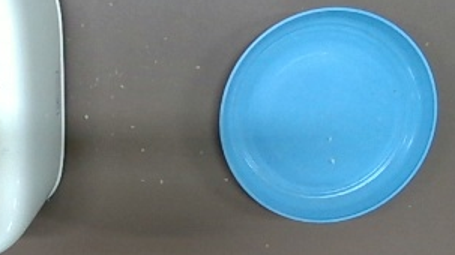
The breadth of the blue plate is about 20 centimeters.
